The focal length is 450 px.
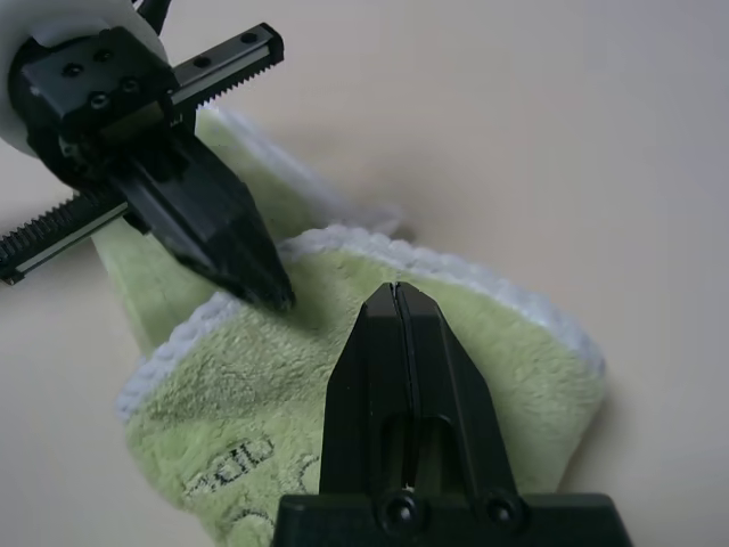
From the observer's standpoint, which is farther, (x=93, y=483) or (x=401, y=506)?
(x=93, y=483)

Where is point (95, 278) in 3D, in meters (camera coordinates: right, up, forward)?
(-0.143, -0.003, 0.241)

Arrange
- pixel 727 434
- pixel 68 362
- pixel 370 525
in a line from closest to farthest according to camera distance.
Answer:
1. pixel 370 525
2. pixel 727 434
3. pixel 68 362

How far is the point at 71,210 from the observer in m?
0.164

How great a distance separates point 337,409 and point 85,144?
128 millimetres

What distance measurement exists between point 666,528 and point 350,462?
122mm

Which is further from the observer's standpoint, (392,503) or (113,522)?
(113,522)

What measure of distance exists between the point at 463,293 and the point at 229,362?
0.264 feet

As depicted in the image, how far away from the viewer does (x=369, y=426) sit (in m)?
0.079

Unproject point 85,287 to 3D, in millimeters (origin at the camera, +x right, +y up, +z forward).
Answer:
(-146, -8, 239)

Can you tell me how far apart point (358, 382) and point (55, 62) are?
149 mm

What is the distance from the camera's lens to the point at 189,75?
0.167 metres

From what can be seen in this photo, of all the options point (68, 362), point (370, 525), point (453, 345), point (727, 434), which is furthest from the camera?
point (68, 362)

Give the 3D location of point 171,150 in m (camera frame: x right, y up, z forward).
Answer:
(-0.067, 0.044, 0.160)

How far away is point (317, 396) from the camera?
147 mm

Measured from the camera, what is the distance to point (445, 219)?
7.82 inches

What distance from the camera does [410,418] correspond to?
8.2 cm

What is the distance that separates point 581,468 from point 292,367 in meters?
0.104

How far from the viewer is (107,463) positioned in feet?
0.599

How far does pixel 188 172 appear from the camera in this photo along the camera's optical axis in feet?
0.515

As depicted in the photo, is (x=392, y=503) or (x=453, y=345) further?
(x=453, y=345)

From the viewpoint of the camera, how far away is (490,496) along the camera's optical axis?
62 millimetres

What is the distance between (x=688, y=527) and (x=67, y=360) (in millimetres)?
256
